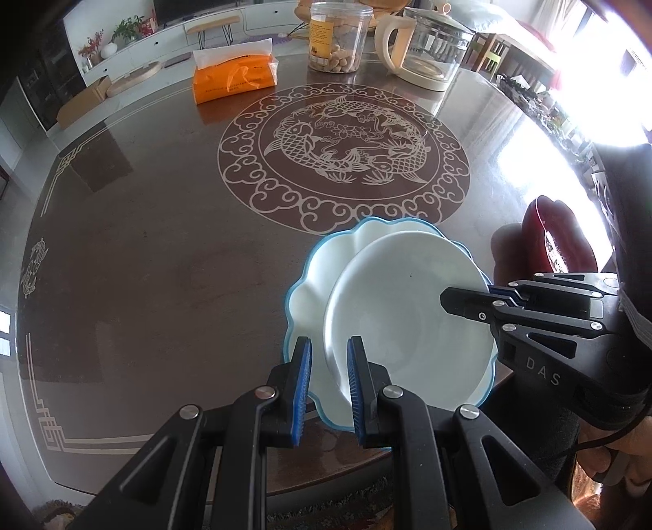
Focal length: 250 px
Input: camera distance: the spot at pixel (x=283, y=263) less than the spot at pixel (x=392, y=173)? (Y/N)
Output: Y
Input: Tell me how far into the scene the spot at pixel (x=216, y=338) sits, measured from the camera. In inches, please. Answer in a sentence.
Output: From where the picture was taken, the spot at pixel (x=216, y=338) is about 7.9 inches away.
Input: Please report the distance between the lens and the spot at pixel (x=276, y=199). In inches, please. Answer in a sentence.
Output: The spot at pixel (x=276, y=199) is at a depth of 9.9 inches.
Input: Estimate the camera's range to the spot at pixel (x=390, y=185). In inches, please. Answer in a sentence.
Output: In this image, the depth of the spot at pixel (x=390, y=185) is roughly 10.8 inches.
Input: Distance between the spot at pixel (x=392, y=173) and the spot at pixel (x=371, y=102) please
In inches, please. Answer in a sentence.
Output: The distance separating the spot at pixel (x=392, y=173) and the spot at pixel (x=371, y=102) is roughly 6.7 inches.
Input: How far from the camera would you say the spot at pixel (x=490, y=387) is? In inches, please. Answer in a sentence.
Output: Along the camera's viewing axis, the spot at pixel (x=490, y=387) is 6.1 inches out.
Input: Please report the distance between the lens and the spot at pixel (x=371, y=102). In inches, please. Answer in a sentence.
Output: Measured from the camera, the spot at pixel (x=371, y=102) is 13.2 inches away.
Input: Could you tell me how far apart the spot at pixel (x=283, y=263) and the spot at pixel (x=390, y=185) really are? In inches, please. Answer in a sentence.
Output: The spot at pixel (x=390, y=185) lies at a distance from the spot at pixel (x=283, y=263) of about 6.1 inches.
